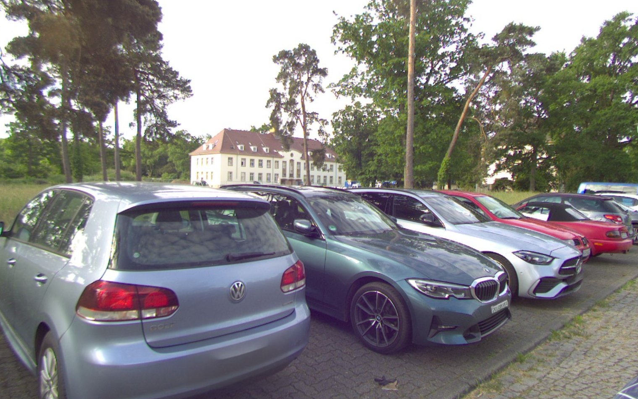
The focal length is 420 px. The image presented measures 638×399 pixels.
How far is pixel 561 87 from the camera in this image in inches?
2116

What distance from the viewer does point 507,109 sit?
46.0 metres

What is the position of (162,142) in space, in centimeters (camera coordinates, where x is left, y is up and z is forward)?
(1847, 649, 4804)

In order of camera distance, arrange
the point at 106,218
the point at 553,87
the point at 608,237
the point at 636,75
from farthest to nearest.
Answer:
the point at 636,75
the point at 553,87
the point at 608,237
the point at 106,218

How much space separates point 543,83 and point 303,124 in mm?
33646

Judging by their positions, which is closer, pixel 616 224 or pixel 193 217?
pixel 193 217

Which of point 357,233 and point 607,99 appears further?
point 607,99

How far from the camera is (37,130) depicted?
8374 millimetres

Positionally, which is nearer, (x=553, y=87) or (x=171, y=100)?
(x=171, y=100)

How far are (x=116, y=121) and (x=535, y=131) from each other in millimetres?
48270

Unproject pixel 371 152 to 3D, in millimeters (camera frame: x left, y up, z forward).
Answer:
(-9897, 8602, 79900)

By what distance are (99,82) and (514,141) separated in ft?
182

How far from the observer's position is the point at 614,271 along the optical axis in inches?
329

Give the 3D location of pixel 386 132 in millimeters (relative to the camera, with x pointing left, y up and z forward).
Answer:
(-8454, 8176, 52737)

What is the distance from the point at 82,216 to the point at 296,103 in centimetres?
6186

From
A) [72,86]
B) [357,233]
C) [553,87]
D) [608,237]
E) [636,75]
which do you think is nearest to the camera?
[357,233]

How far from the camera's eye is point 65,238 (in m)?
2.68

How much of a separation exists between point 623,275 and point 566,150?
55.9 metres

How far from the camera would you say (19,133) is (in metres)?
8.23

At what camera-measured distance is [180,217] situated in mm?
2480

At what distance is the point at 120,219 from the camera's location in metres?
2.34

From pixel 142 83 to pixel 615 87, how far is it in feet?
233

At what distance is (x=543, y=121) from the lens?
57.4 metres
